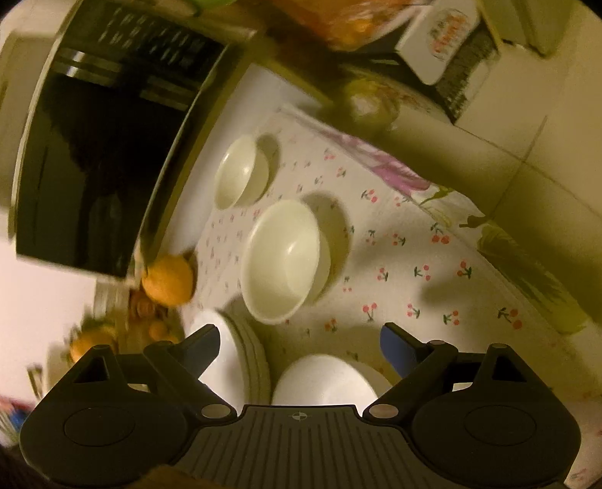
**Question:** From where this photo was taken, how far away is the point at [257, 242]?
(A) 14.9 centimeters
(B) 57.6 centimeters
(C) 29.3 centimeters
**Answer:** C

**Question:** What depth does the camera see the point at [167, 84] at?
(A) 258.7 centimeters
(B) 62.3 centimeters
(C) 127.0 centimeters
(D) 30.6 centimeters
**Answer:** D

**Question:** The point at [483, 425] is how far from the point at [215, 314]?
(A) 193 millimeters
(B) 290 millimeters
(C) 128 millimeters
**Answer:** B

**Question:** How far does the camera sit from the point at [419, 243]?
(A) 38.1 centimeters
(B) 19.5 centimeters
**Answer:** B

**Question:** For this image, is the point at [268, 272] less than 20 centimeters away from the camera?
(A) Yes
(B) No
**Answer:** B

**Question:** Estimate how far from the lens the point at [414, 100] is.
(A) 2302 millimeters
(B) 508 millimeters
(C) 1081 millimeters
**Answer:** B

